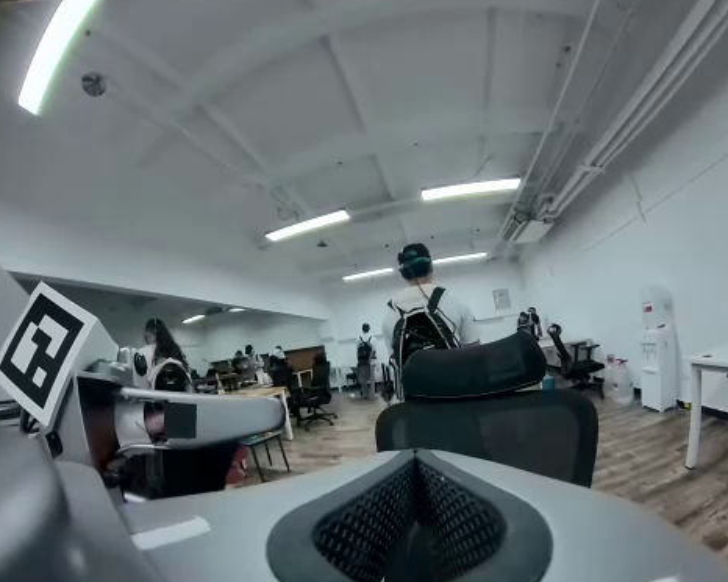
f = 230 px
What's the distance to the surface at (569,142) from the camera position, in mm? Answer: It's 2100 mm away.
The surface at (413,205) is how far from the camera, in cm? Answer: It's roughly 397.2 cm from the lens.
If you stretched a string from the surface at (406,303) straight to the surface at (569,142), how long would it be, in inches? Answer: Around 125.6 in.
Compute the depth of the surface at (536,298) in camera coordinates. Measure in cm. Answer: The camera is 445.5 cm from the surface at (536,298).
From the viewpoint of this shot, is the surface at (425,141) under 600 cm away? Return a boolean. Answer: true
